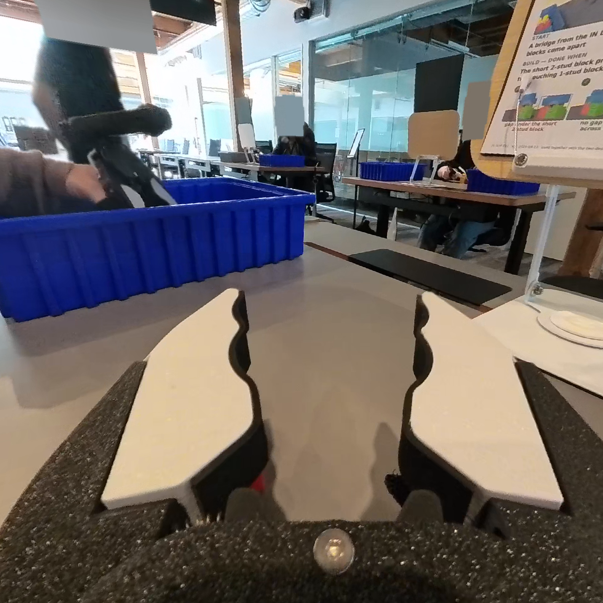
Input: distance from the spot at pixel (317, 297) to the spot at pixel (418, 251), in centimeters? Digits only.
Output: 29.7
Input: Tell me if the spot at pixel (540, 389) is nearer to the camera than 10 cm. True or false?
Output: true
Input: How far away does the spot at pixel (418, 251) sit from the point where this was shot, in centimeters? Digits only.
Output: 63.0
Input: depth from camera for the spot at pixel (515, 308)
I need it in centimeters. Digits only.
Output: 38.7
